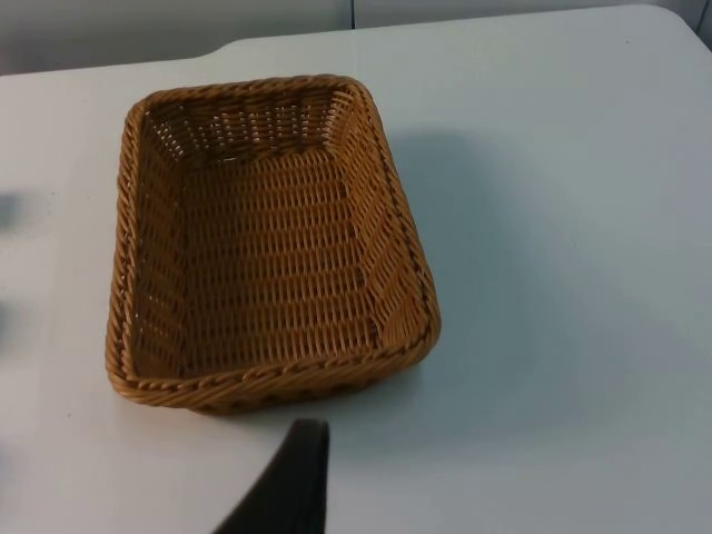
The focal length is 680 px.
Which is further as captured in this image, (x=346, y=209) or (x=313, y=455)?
(x=346, y=209)

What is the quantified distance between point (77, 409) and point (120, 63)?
0.494 meters

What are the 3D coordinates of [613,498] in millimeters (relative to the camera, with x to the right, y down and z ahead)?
(150, 123, 397)

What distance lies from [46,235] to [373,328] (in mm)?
284

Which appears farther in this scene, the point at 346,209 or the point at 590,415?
the point at 346,209

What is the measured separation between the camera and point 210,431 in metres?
0.434

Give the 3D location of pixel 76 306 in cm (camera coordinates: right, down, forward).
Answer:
(-20.6, 1.5, 50.5)

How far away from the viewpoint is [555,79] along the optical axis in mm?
675

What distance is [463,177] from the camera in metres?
0.585

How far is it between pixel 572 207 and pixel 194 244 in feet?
1.006

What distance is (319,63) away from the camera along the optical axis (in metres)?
0.708

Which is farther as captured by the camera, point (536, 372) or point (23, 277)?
point (23, 277)

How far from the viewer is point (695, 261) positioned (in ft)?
1.689

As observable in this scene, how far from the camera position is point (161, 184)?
21.17 inches

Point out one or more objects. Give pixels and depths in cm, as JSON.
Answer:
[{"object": "basket", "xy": [126, 256], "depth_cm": 44.5}]

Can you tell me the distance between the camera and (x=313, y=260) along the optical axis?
0.520 metres

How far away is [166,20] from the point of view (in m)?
0.758

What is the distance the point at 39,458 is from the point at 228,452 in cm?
11.7
